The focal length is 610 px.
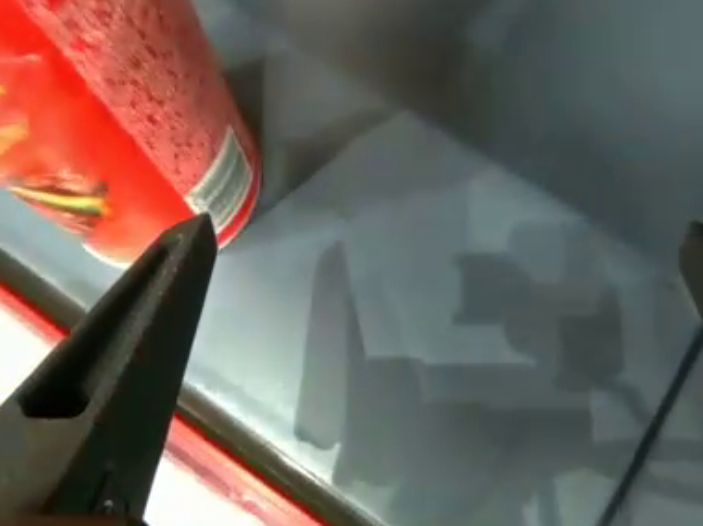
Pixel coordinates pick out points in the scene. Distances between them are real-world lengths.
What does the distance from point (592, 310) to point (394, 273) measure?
0.239 ft

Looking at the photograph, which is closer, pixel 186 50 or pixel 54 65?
pixel 54 65

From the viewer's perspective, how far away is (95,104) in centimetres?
12.9

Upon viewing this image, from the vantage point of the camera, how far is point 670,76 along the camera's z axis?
0.238 metres

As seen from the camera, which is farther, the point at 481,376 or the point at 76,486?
the point at 481,376

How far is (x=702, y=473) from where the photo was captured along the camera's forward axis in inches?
7.62

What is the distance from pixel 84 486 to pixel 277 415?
135mm

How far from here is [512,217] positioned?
8.79 inches

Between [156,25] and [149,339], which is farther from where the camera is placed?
[156,25]

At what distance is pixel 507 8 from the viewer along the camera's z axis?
0.250 meters

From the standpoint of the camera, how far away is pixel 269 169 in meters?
0.233

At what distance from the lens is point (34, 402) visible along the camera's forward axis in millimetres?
81

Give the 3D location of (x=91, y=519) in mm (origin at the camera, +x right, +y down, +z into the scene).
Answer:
(-26, 26, 65)

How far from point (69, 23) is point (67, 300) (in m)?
0.133

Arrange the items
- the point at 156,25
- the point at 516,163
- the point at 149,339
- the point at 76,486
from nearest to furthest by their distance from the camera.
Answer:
the point at 76,486
the point at 149,339
the point at 156,25
the point at 516,163

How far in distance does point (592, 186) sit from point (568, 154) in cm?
1.6

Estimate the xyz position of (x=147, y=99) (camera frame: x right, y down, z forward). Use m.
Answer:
(-0.045, -0.037, 0.139)

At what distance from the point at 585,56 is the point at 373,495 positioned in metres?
0.190

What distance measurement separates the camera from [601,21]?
0.246 m

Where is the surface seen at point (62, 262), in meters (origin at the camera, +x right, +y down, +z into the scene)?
(-0.101, 0.000, 0.224)

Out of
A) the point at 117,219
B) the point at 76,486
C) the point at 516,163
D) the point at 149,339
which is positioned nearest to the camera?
the point at 76,486

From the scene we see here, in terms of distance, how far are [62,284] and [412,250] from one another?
12.3 cm

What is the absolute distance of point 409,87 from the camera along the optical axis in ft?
0.791
